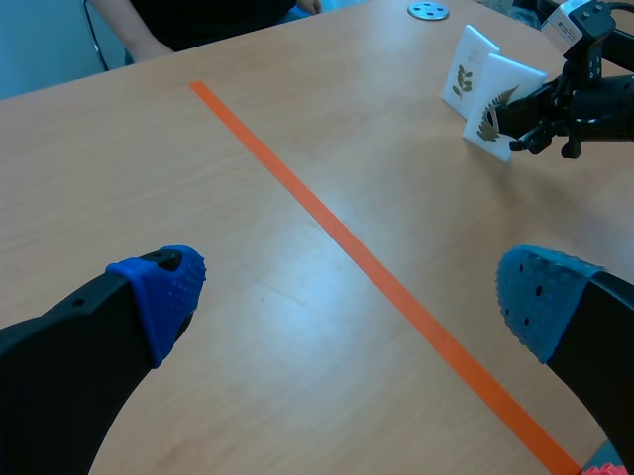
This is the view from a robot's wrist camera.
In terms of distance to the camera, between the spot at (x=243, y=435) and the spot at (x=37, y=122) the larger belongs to the spot at (x=37, y=122).
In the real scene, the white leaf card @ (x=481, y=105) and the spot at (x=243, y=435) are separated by 42.5 centimeters, point to point.
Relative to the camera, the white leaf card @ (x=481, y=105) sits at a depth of 45.3 centimeters.
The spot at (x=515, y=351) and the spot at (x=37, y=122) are 58.1 centimeters apart.
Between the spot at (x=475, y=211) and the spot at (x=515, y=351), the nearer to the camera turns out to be the spot at (x=515, y=351).
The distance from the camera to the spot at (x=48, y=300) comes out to 33.0 centimeters.
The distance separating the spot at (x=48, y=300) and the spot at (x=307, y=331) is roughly 22.4 centimeters.
